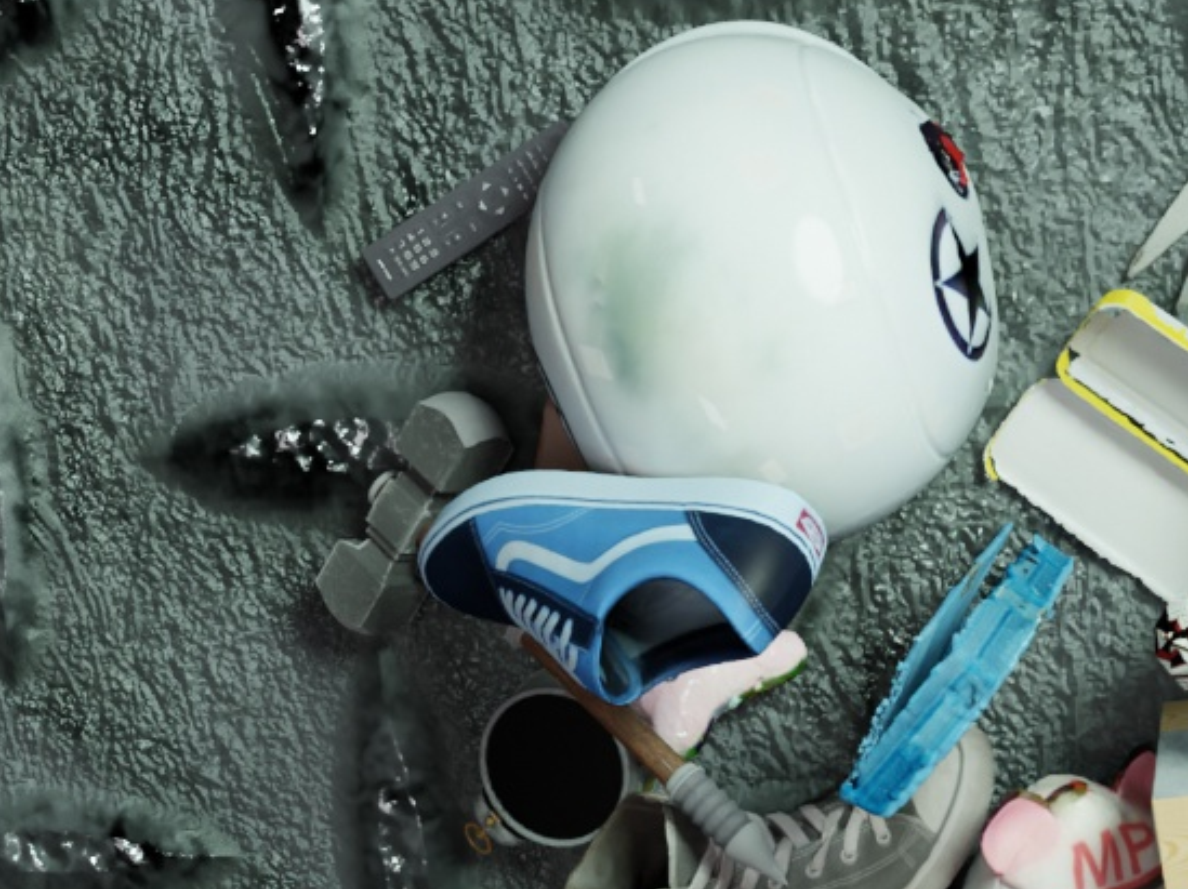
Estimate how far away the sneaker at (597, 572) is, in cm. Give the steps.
Edge pixels: (414, 562), (815, 580)
Real span across the line of sight ~ 19.0 cm
Span in pixels = sqrt((815 - 414)**2 + (580 - 562)**2) = 401 px
Focal length ~ 1990 px
Depth = focal length * real span / span in pixels = 1990 * 19.0 / 401 = 94.3 cm
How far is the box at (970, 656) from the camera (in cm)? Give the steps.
Edge pixels: (1046, 539), (857, 807)
Real span across the line of sight ~ 15.7 cm
Span in pixels = sqrt((1046 - 857)**2 + (807 - 539)**2) = 328 px
Depth = focal length * real span / span in pixels = 1990 * 15.7 / 328 = 95.3 cm
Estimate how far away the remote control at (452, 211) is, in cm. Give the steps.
Edge pixels: (363, 263), (567, 129)
Real span across the line of sight ~ 13.0 cm
Span in pixels = sqrt((567 - 363)**2 + (263 - 129)**2) = 244 px
Depth = focal length * real span / span in pixels = 1990 * 13.0 / 244 = 106.0 cm
